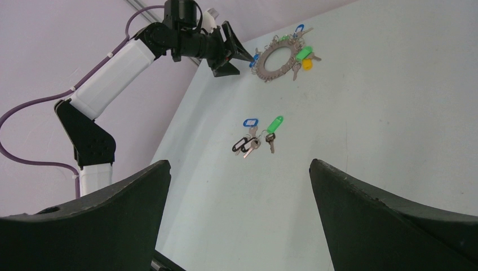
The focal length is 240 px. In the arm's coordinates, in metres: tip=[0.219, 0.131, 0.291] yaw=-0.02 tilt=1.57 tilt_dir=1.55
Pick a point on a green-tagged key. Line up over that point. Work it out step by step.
Green-tagged key: at (274, 125)
Spot straight below the gripper: (374, 254)
Gap right in the picture ≈ -0.120 m
Gap up in the picture ≈ 0.288 m
Picture right, in the arm's axes = (cos(yaw), sin(yaw)) = (cos(-0.02), sin(-0.02)) = (1.000, -0.020)
Picture up, in the arm's axes = (-sin(yaw), cos(yaw)) = (0.020, 1.000)
Move = gap right * picture right + gap up * picture up = -0.120 * (1.000, -0.020) + 0.288 * (0.020, 1.000) = (-0.114, 0.290) m
New position = tip + move = (0.219, 0.131) + (-0.114, 0.290) = (0.105, 0.421) m
Distance to move = sqrt((-0.114)^2 + 0.290^2) = 0.312 m
Already lined up (within 0.02 m)? 0.312 >= 0.02, so no
